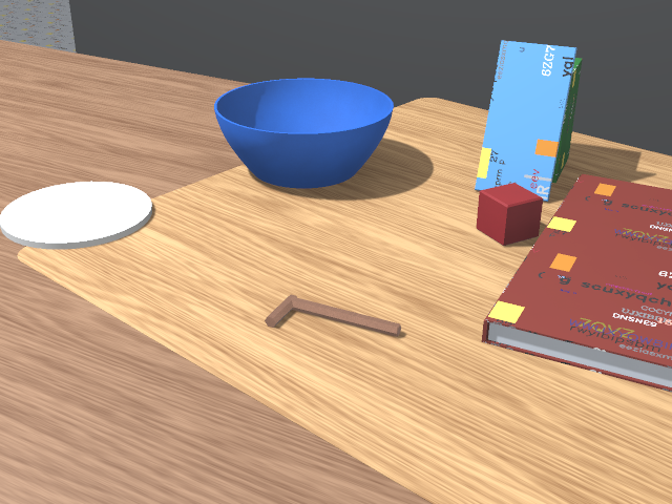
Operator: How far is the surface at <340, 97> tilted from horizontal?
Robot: 72°
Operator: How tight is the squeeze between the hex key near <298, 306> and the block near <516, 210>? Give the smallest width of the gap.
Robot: 11.1 centimeters
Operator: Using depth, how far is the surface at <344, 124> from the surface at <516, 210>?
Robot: 18.3 centimeters
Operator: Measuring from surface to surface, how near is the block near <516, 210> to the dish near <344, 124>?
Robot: 8.6 centimeters
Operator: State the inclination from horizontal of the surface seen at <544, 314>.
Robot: 0°
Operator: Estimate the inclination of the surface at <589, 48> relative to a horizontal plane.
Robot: 90°
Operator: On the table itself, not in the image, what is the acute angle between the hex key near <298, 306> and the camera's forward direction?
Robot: 64°
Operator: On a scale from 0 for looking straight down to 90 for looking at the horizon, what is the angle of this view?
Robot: 63°
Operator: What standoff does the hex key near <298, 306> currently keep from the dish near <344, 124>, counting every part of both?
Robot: 13.0 centimeters
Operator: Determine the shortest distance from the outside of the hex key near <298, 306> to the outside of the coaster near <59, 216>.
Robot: 12.4 centimeters
